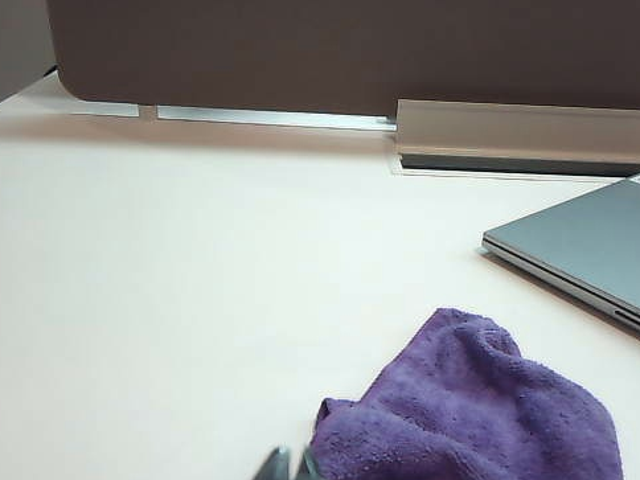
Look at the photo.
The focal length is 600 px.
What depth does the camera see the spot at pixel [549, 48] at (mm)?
I'd say 712 mm.
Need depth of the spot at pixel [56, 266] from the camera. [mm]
The spot at pixel [56, 266] sits about 464 mm away.
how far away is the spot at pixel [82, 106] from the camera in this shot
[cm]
Close to 84.2 cm.
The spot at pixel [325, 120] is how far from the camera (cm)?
Somewhere near 81.8 cm.
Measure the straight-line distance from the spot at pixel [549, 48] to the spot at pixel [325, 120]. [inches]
The distance is about 11.7 in.
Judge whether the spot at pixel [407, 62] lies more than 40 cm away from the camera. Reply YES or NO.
YES.
